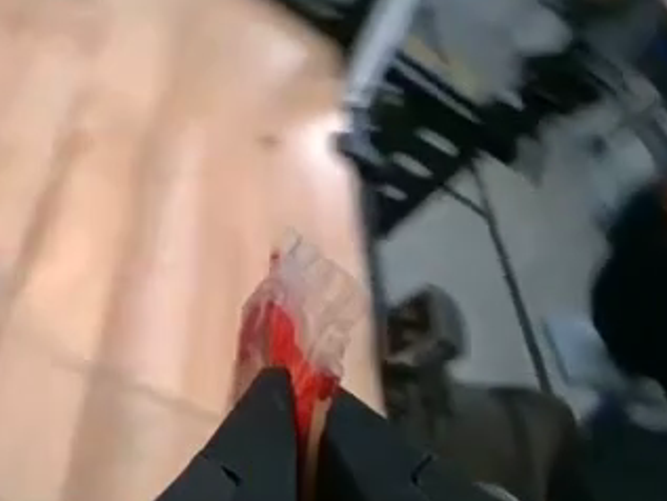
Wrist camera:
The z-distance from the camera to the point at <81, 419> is 28.4 centimetres.
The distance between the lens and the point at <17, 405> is 26.7 centimetres.
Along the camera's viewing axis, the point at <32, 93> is 40.0 centimetres out.
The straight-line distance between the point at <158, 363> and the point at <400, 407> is 17.7 centimetres.
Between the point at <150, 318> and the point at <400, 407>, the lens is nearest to the point at <150, 318>.
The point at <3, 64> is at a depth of 39.9 centimetres.
